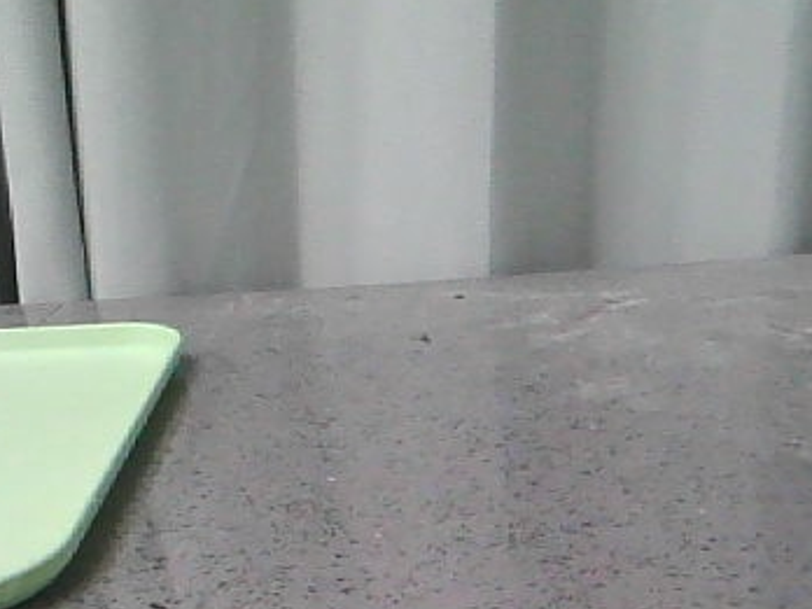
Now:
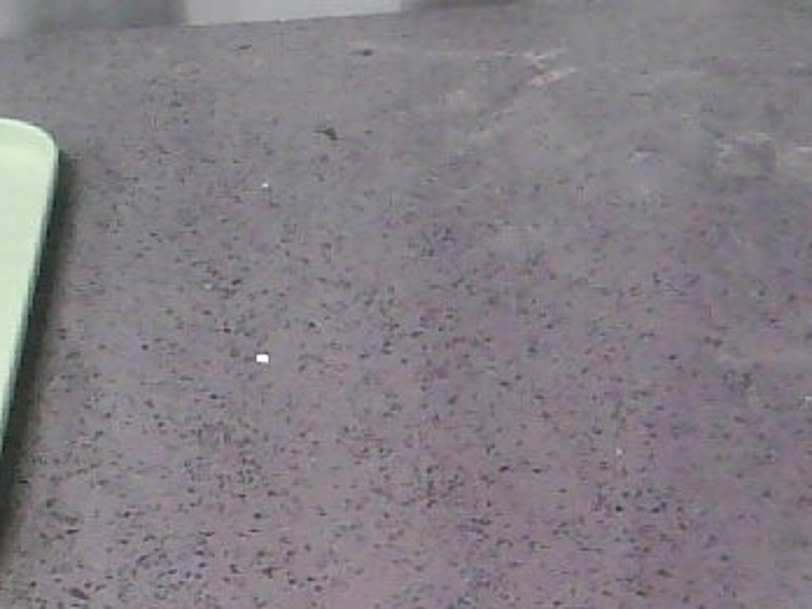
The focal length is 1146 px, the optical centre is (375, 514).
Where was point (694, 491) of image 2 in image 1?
[782, 536]
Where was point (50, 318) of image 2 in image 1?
[159, 443]
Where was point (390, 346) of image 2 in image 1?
[474, 452]
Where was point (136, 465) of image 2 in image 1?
[224, 526]
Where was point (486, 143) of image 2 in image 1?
[566, 340]
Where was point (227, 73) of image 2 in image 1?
[334, 311]
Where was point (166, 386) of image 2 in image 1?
[259, 478]
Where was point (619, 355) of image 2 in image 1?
[699, 454]
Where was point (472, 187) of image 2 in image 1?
[553, 364]
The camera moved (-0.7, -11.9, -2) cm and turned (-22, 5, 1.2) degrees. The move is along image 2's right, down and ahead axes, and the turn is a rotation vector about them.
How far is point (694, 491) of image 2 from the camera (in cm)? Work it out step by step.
Match in image 1: (782, 536)
Lens distortion: small
With the camera's turn undone = (782, 536) rotated by (22, -5, -1.2) degrees = (691, 74)
Parallax in y = 74 - 491 = -417 px
Pixels from centre = 74 - 514 = -440 px
Depth = (focal length * move down - pixels from centre * move ahead) / parallax = (1146 * (-11.9) - (-440) * (-2)) / (-417) = (-13637.4 - 880) / (-417) = -14517.4 / (-417) = 34.8 cm
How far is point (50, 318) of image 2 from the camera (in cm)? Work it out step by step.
Match in image 1: (159, 443)
Lens distortion: small
With the camera's turn undone = (159, 443) rotated by (22, -5, -1.2) degrees = (16, -35)
Parallax in y = -35 - 318 = -353 px
Pixels from centre = -35 - 514 = -549 px
Depth = (focal length * move down - pixels from centre * move ahead) / parallax = (1146 * (-11.9) - (-549) * (-2)) / (-353) = (-13637.4 - 1098) / (-353) = -14735.4 / (-353) = 41.7 cm
